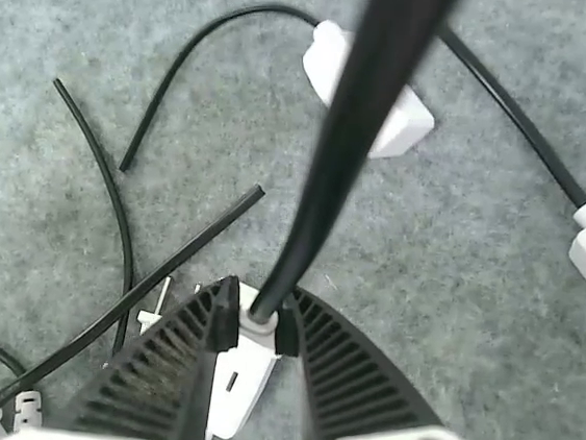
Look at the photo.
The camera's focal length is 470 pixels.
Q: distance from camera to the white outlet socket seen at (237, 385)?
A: approx. 16.6 cm
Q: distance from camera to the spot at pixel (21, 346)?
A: approx. 20.5 cm
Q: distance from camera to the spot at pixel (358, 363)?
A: approx. 9.7 cm
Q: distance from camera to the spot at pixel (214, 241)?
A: approx. 20.8 cm
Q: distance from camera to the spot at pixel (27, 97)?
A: approx. 24.1 cm
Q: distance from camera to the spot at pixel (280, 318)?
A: approx. 12.0 cm
